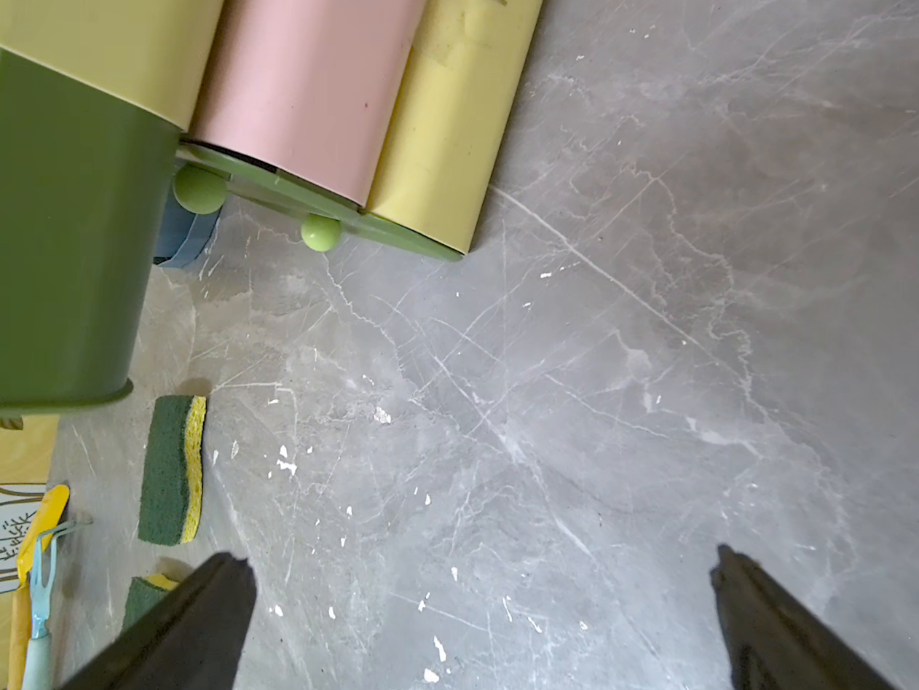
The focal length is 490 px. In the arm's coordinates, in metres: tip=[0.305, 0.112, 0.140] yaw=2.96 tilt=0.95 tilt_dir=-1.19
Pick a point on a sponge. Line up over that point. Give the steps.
Sponge: pixel (169, 513)
Spot straight below the gripper: (668, 519)
Error right in the picture ≈ -0.389 m
Error up in the picture ≈ -0.022 m
Picture right, in the arm's axes = (cos(yaw), sin(yaw)) = (cos(2.96), sin(2.96)) = (-0.984, 0.181)
Picture up, in the arm's axes = (-sin(yaw), cos(yaw)) = (-0.181, -0.984)
Move = error right × picture right + error up × picture up = -0.389 × (-0.984, 0.181) + (-0.022) × (-0.181, -0.984) = (0.387, -0.049) m
New position = tip + move = (0.305, 0.112) + (0.387, -0.049) = (0.692, 0.063) m
Distance to move = √(0.387² + (-0.049)²) = 0.390 m
Lined up before the move (within 0.02 m)? 0.390 ≥ 0.02, so no
